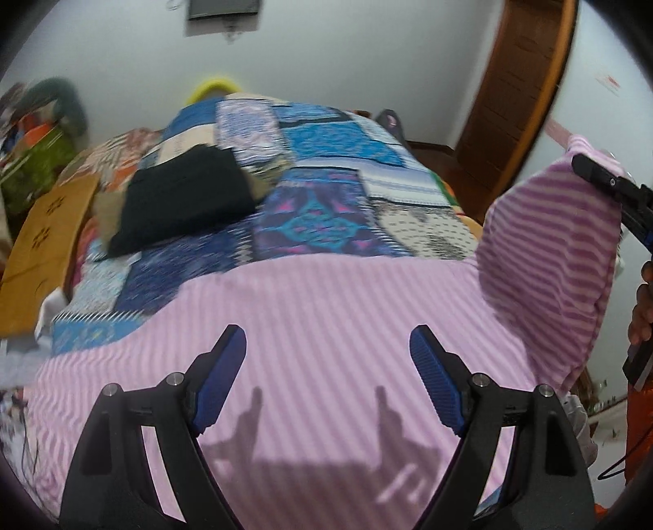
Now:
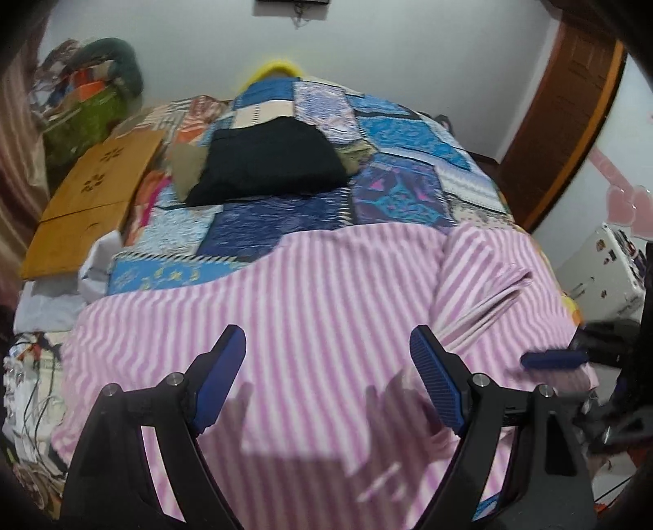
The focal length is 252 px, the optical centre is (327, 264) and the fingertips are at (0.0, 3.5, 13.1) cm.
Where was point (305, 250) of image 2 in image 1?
[197, 299]
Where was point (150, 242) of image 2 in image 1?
[79, 301]
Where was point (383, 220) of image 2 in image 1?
[286, 248]
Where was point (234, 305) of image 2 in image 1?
[138, 361]
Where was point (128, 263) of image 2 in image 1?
[63, 324]
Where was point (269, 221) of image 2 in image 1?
[177, 265]
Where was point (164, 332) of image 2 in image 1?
[90, 390]
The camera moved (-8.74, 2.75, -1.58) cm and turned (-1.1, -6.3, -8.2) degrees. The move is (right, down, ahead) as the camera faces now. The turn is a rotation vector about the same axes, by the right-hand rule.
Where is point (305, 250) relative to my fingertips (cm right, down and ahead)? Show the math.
Same point in image 1: (197, 299)
Lens distortion: too large to triangulate
Estimated depth ≈ 25.9 cm
Right of the camera = (x − centre x) × depth ÷ focal length = (305 − 327) × 25.9 ÷ 252 = -2.3 cm
Down from the camera = (y − centre y) × depth ÷ focal length = (250 − 264) × 25.9 ÷ 252 = -1.4 cm
Offset = (right, down, depth) − fingertips = (-2.3, -1.4, 25.9) − (0.0, 3.5, 13.1) = (-2.3, -4.9, 12.8) cm
Between the fingers? no
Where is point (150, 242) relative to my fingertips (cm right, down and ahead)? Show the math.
Same point in image 1: (79, 301)
Lens distortion: too large to triangulate
Estimated depth ≈ 25.6 cm
Right of the camera ≈ -22.1 cm
Down from the camera ≈ -2.7 cm
Offset = (right, down, depth) − fingertips = (-22.1, -2.7, 25.6) − (0.0, 3.5, 13.1) = (-22.1, -6.2, 12.5) cm
Between the fingers? no
